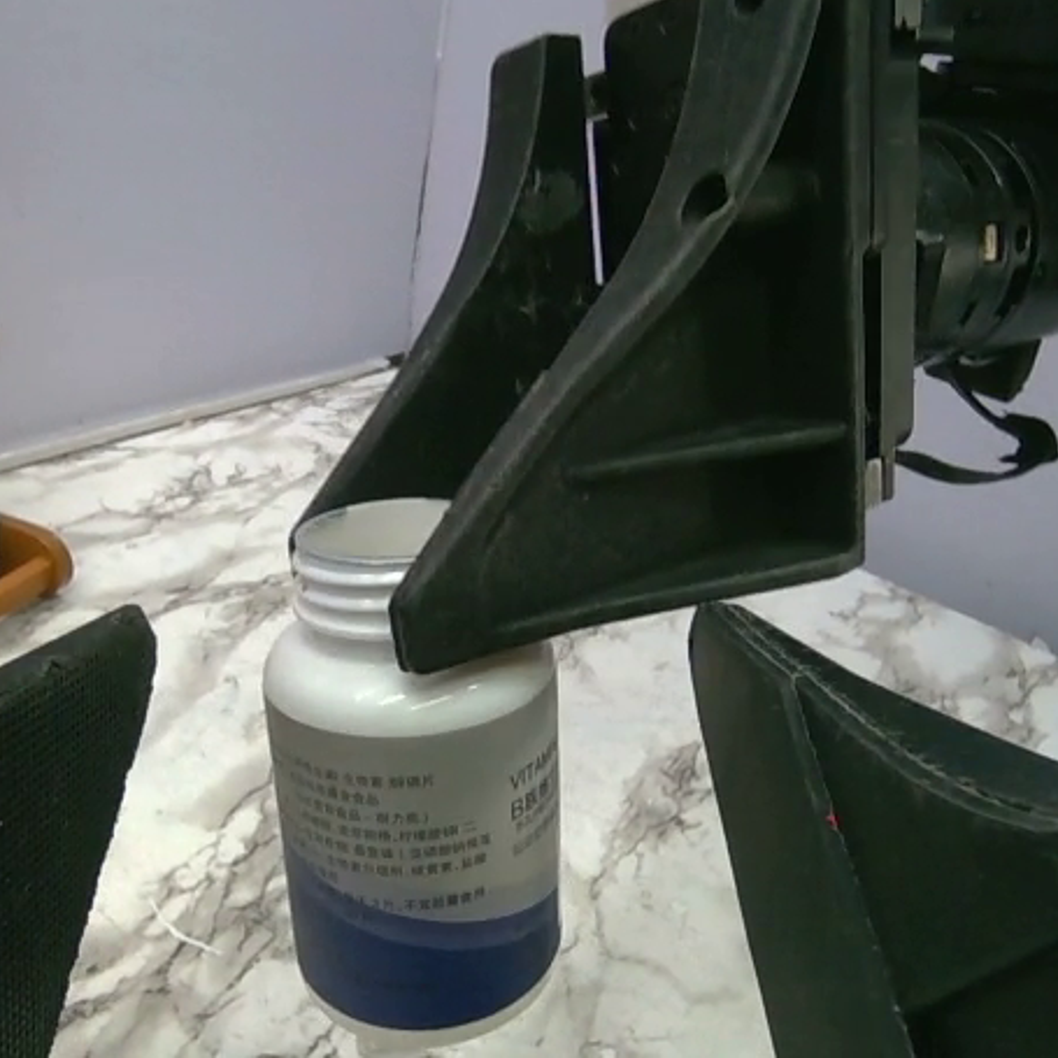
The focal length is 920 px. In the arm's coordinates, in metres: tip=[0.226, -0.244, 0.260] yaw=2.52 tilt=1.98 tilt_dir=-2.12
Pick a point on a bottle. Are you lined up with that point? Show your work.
Bottle: at (415, 849)
Where the gripper would land if it went straight down: (422, 625)
Offset right in the image ~ 0.004 m
Offset up in the image ~ -0.022 m
Image right, in the arm's axes = (cos(yaw), sin(yaw)) = (cos(2.52), sin(2.52)) = (-0.813, 0.582)
Image up, in the arm's axes = (-sin(yaw), cos(yaw)) = (-0.582, -0.813)
Move = offset right * image right + offset up * image up = 0.004 * (-0.813, 0.582) + (-0.022) * (-0.582, -0.813) = (0.010, 0.020) m
Target = tip + move = (0.226, -0.244) + (0.010, 0.020) = (0.236, -0.224) m
Length of the move = sqrt(0.010**2 + 0.020**2) = 0.022 m
Lined up (within 0.02 m)? 0.022 >= 0.02, so no
